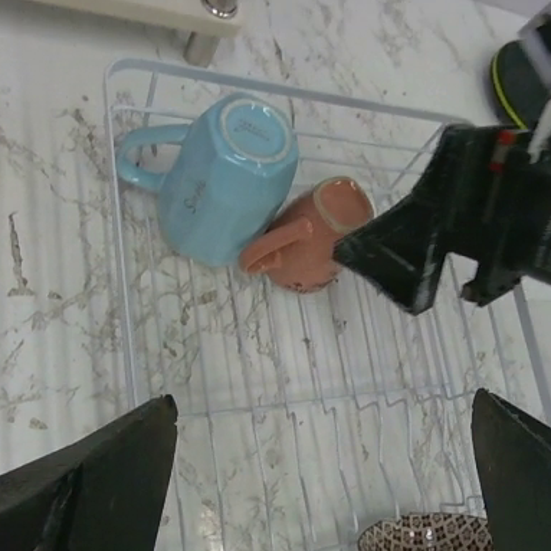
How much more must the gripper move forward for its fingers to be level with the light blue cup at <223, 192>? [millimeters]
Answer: 218
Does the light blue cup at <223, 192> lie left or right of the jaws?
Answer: left
